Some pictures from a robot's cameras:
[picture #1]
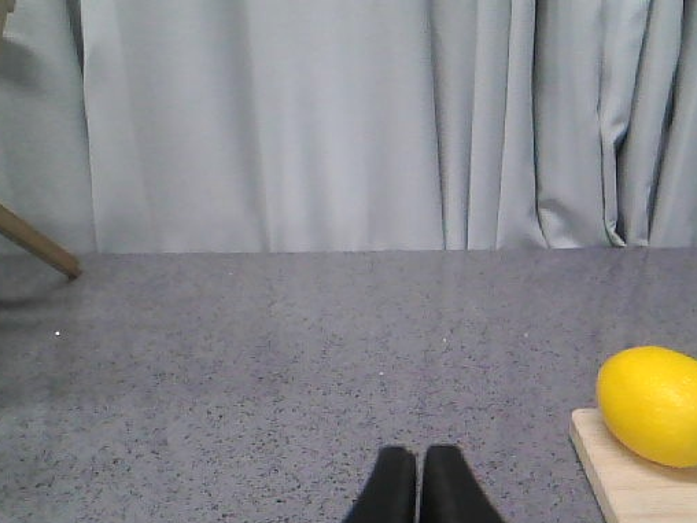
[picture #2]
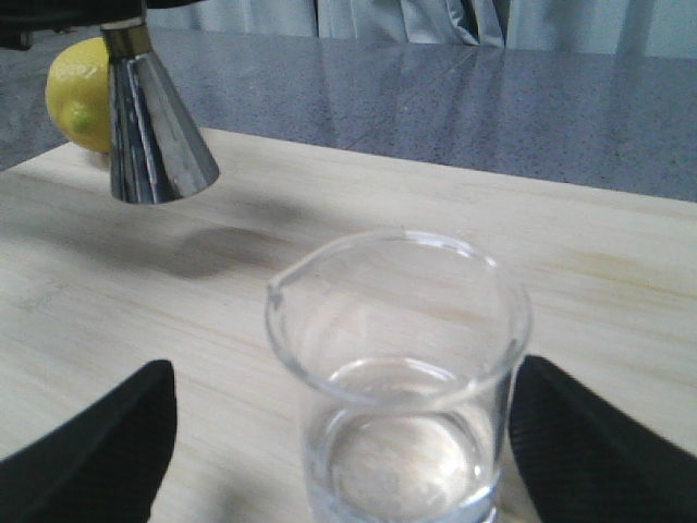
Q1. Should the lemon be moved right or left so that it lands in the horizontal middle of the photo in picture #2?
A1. Right.

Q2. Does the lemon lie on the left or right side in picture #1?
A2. Right.

